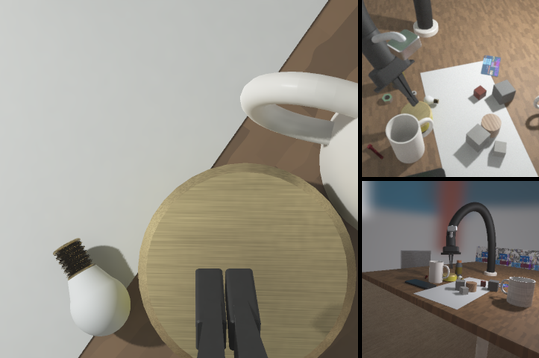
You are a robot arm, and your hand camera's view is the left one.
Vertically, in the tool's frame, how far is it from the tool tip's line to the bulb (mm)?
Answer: down 34
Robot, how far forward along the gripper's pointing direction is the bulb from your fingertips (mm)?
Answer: 37
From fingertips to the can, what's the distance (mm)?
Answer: 38
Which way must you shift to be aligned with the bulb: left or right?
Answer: left
